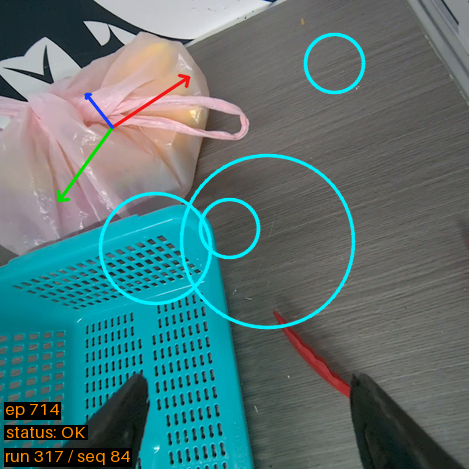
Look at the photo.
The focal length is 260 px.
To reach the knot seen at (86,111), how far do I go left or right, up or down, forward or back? Left 15.7cm; up 7.4cm; forward 22.1cm.
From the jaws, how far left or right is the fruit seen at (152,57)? Left 9.6cm.
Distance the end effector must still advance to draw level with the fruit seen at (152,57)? 25.3cm.
